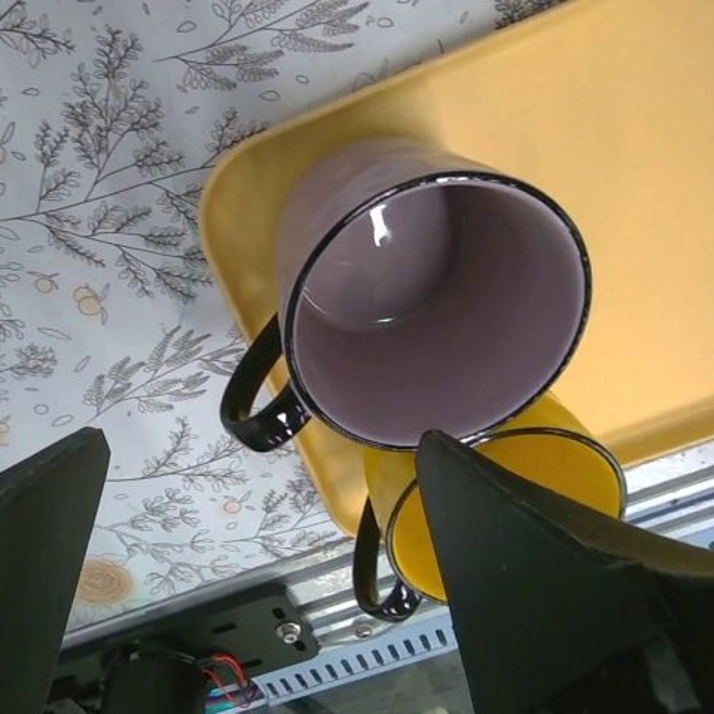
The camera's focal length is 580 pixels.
How far left or right should I steer the arm to line up with the yellow tray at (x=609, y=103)? Measure in cm. Answer in a sentence.

With respect to the gripper tips, the lateral displacement of the yellow tray is 13.3cm right.

What's the straight-line gap from fingertip to the yellow cup? Measure in cm. Answer in a sentence.

The gap between the jaw tips and the yellow cup is about 10.3cm.

How far does the TCP still need to travel forward to reach the level of the yellow tray? Measure in cm. Answer in a sentence.

The fingertips would draw level with the yellow tray after a forward move of 13.6cm.

